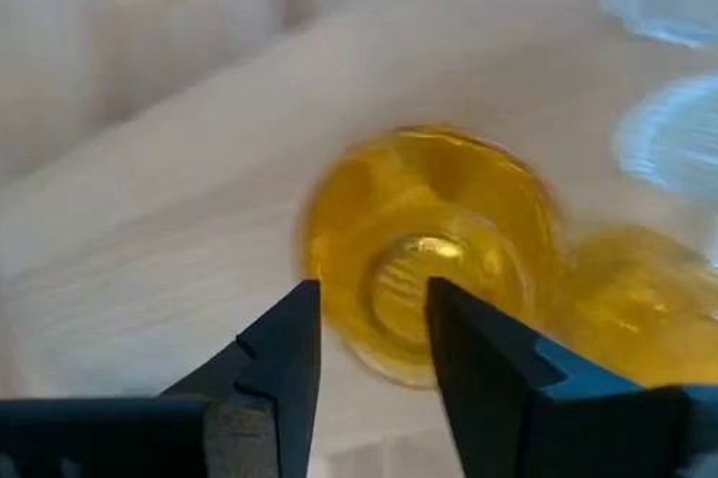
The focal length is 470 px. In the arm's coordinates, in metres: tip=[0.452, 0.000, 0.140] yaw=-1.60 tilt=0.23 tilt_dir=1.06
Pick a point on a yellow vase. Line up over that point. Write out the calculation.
Yellow vase: at (432, 208)
Spot straight below the gripper: (400, 211)
Gap right in the picture ≈ 0.013 m
Gap up in the picture ≈ 0.001 m
Picture right, in the arm's axes = (cos(yaw), sin(yaw)) = (cos(-1.60), sin(-1.60)) = (-0.029, -1.000)
Picture up, in the arm's axes = (-sin(yaw), cos(yaw)) = (1.000, -0.029)
Move = gap right · picture right + gap up · picture up = 0.013 · (-0.029, -1.000) + 0.001 · (1.000, -0.029) = (0.001, -0.013) m
Goal = tip + move = (0.452, 0.000) + (0.001, -0.013) = (0.453, -0.013) m
Distance to move = √(0.001² + (-0.013)²) = 0.013 m
Lined up before the move (within 0.02 m)? 0.013 < 0.02, so yes
